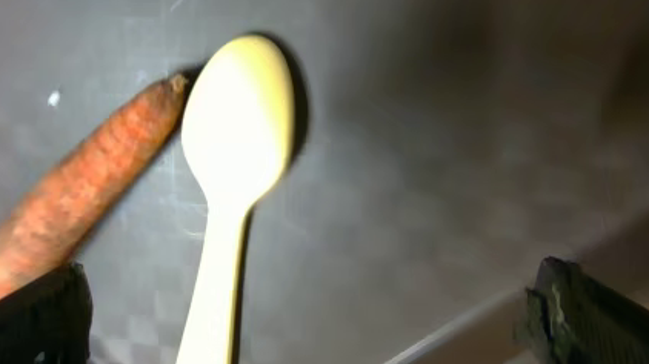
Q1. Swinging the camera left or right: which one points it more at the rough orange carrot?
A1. left

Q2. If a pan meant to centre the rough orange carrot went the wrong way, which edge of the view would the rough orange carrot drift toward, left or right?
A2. left

